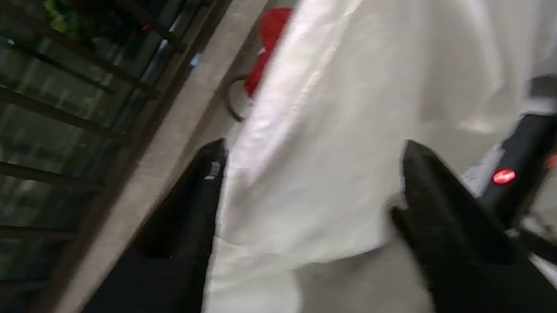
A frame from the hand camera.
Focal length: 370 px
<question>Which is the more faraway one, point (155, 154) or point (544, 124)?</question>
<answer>Point (155, 154), I'd say.</answer>
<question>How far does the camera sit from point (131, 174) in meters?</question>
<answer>I'd estimate 0.913 m.</answer>
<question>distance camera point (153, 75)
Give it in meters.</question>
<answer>Close to 0.871 m.</answer>
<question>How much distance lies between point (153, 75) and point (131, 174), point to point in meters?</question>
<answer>Close to 0.248 m.</answer>
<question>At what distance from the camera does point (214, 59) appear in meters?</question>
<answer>About 0.876 m from the camera.</answer>
